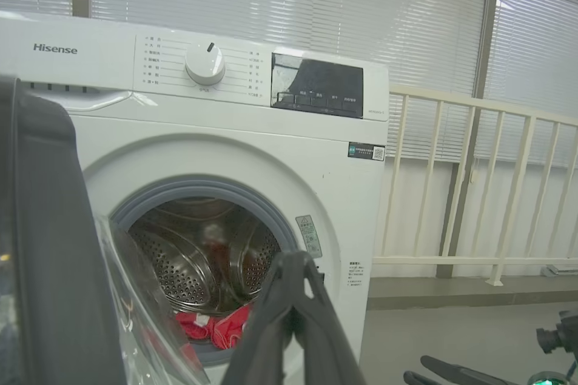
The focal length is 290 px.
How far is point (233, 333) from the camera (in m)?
0.53
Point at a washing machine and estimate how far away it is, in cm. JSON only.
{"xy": [231, 126], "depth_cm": 42.6}
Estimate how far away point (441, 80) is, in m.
1.41
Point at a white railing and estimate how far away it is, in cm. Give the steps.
Position in the image: (412, 259)
Opposite edges: (517, 264), (542, 111)
Size in the image = sqrt((542 - 517)^2 + (264 - 111)^2) = 155 px
True size ≈ 81.4 cm
Depth = focal length * true size / size in the image = 290 * 81.4 / 155 = 152.3 cm
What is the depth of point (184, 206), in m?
0.74
